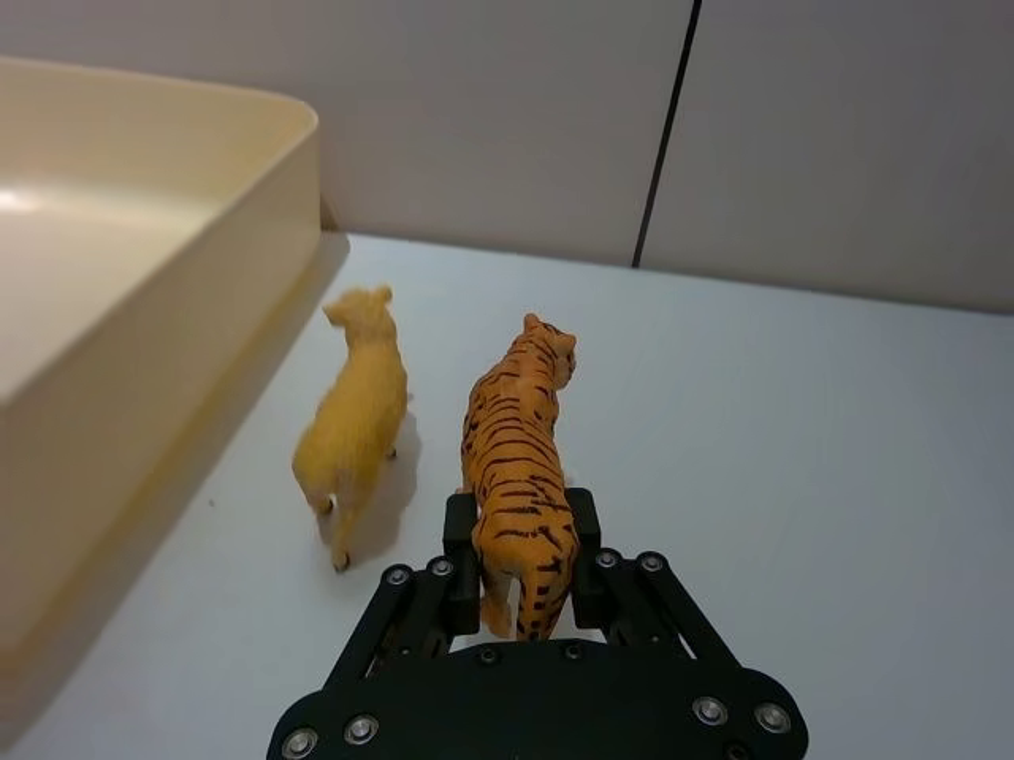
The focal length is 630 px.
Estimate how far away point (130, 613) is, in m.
0.195
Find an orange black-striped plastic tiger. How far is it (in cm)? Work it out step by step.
Location: (522, 418)
Endpoints: (463, 478), (563, 476)
Apparent span = √((563 − 463)² + (478 − 476)²) = 100 px
True span ≈ 2.6 cm
Depth = focal length × true span ÷ apparent span = 630 × 2.6 ÷ 100 = 16.4 cm
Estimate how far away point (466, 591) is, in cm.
14.6
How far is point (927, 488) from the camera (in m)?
0.268
